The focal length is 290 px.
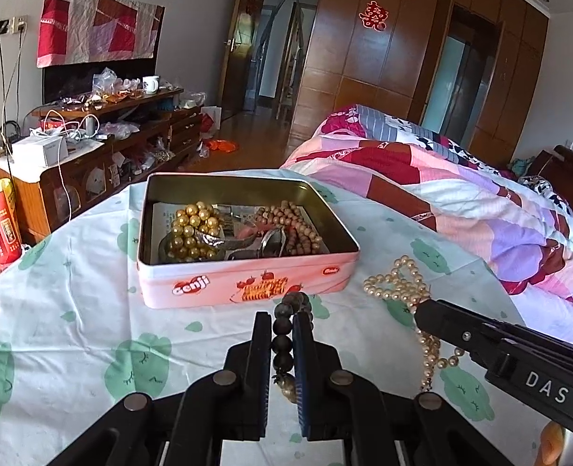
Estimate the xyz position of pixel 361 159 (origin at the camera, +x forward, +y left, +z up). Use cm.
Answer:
(89.2, -24.1, 23.8)

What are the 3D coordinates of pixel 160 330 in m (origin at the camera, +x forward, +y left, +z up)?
(0.200, 0.097, -0.075)

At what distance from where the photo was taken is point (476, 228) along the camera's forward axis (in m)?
0.588

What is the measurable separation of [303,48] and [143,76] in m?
2.671

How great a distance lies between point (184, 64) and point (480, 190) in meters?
2.370

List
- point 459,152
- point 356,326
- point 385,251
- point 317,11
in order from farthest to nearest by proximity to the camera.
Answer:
point 317,11 > point 459,152 > point 385,251 > point 356,326

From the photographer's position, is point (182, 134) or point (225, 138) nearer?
point (182, 134)

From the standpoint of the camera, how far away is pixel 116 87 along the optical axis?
110.5 centimetres

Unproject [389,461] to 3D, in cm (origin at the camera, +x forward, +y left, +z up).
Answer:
(4.3, -2.2, -4.6)

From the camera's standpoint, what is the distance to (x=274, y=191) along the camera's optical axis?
0.370m

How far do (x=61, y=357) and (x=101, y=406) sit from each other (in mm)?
49

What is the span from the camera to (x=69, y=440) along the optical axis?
0.101 m

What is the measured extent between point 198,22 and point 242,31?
0.979 meters

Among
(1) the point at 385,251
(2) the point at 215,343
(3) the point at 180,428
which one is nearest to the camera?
(3) the point at 180,428

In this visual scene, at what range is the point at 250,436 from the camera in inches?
2.38

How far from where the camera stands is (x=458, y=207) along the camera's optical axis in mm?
671

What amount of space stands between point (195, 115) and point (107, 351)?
201.8 cm

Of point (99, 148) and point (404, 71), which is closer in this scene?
point (99, 148)

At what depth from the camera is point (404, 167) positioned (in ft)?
2.727

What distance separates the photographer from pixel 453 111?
300.4 cm

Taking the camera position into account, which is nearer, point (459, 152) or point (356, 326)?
point (356, 326)

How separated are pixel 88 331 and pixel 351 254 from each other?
0.233 m

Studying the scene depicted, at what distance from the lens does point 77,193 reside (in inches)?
38.66
